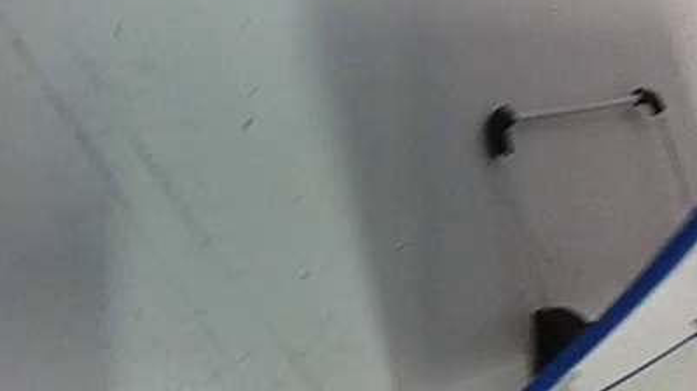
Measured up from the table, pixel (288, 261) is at 0 millimetres.
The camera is 217 millimetres above the table.
